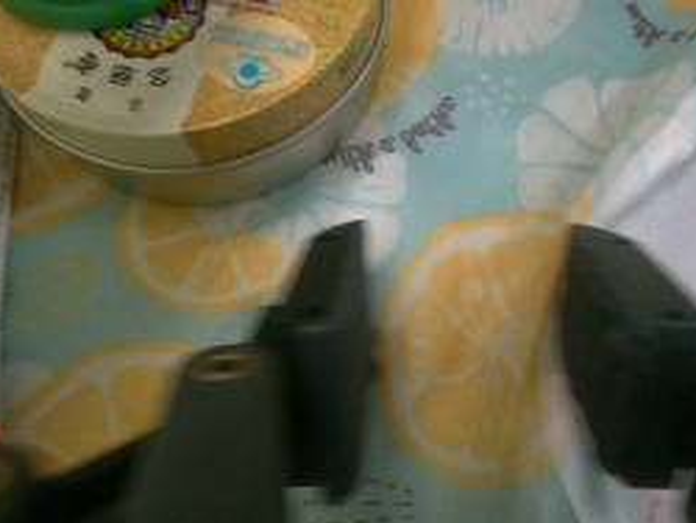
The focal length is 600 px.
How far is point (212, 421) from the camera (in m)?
0.062
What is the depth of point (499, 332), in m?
0.106
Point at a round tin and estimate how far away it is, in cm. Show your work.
Location: (207, 98)
Edges: (12, 101), (366, 101)
Span in pixels = 366 − 12 = 354 px
Physical span ≈ 5.6 cm
Distance = focal length × physical span ÷ span in pixels = 600 × 5.6 ÷ 354 = 9.5 cm
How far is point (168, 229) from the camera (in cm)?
11.0
